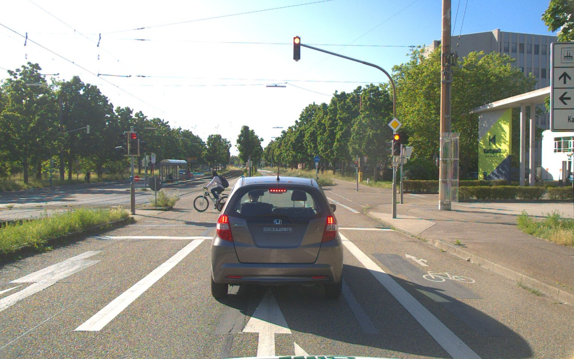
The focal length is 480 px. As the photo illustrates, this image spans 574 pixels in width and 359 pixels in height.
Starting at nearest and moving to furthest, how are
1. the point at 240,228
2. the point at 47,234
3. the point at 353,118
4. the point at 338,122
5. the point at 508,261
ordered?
the point at 240,228, the point at 508,261, the point at 47,234, the point at 353,118, the point at 338,122

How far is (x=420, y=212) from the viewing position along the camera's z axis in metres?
20.9

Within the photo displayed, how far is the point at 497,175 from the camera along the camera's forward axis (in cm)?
5033

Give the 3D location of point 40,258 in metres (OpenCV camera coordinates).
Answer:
(-4.68, 1.45, 9.00)

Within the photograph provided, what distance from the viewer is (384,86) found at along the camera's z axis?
2354 inches

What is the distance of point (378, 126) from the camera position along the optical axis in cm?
5334

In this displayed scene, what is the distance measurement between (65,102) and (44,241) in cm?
6518

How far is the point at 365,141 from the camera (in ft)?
173

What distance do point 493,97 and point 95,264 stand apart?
167 ft

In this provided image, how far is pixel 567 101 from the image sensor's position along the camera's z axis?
1023 centimetres

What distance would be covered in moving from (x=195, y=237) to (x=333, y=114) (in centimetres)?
6694

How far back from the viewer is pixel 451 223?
632 inches

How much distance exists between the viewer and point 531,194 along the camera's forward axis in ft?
106

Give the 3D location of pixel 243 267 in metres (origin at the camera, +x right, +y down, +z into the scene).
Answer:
(-0.56, 1.01, 5.61)

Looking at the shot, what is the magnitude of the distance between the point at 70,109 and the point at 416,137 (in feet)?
155

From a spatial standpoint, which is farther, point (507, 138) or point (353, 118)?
point (353, 118)

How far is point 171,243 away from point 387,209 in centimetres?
1470

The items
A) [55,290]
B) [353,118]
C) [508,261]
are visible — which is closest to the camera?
[55,290]

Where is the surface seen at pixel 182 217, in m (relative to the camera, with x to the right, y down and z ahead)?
(-3.99, 1.44, 17.67)

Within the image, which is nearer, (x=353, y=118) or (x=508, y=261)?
(x=508, y=261)

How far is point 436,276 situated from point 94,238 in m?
8.26

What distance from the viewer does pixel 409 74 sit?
190ft

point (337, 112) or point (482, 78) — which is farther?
point (337, 112)
